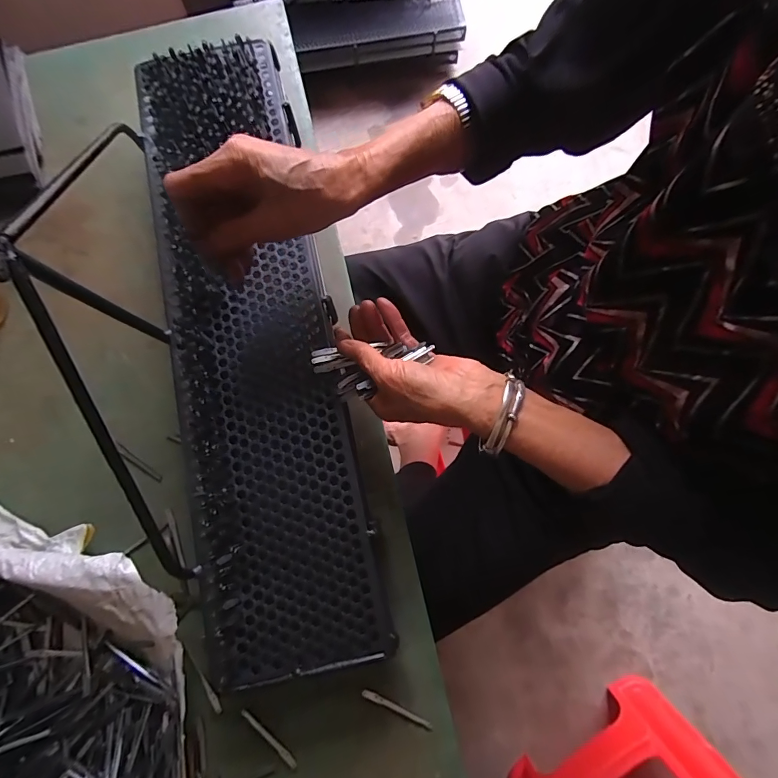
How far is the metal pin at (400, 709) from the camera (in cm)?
37.0
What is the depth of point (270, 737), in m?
0.363
